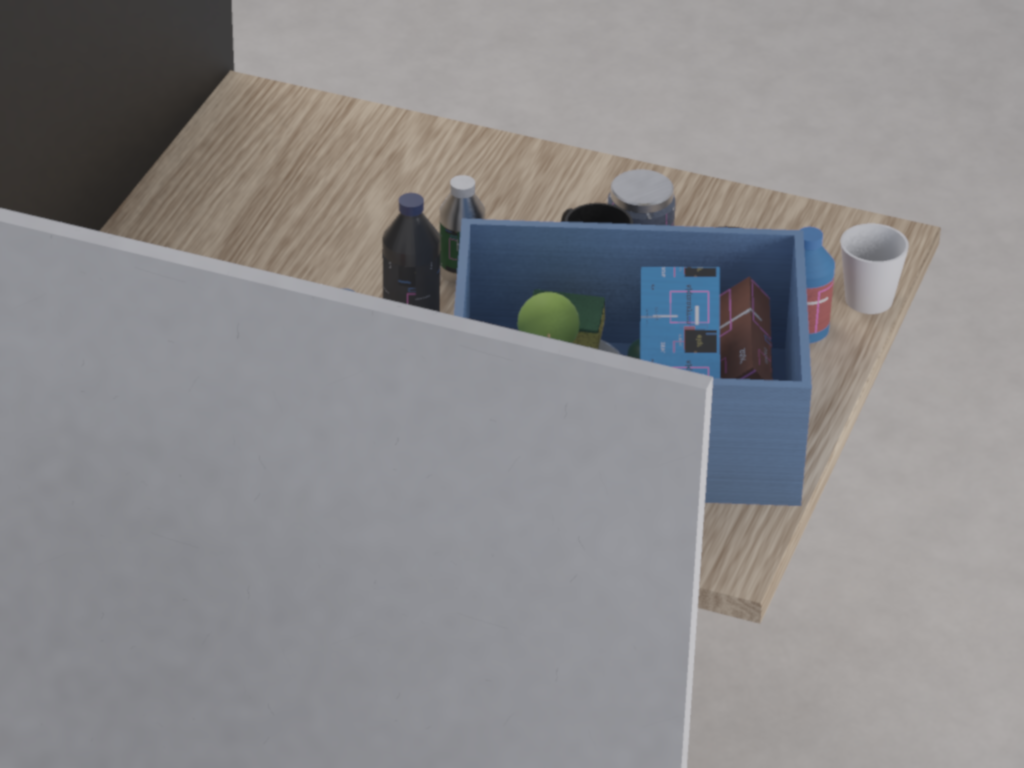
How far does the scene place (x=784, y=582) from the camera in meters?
4.768

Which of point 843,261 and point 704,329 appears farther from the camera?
point 843,261

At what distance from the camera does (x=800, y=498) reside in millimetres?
3844

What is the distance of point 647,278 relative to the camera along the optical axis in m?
3.868

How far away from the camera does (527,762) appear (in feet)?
11.558

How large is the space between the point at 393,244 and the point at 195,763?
685 millimetres

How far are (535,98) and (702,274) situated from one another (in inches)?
75.12

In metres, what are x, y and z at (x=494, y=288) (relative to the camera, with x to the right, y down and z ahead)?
(-0.021, -0.113, 4.038)

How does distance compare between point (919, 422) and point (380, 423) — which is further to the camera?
point (919, 422)

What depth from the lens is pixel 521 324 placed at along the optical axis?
3.915 m

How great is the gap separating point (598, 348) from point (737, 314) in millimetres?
171

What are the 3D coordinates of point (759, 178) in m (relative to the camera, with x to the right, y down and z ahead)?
(0.404, -0.335, 5.557)

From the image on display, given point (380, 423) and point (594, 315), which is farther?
point (594, 315)

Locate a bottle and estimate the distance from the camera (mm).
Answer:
(411, 257), 4011 mm

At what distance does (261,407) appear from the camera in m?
3.363

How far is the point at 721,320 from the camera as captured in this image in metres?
3.953

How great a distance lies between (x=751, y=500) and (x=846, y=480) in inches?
44.10

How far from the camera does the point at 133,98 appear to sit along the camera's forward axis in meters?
4.256
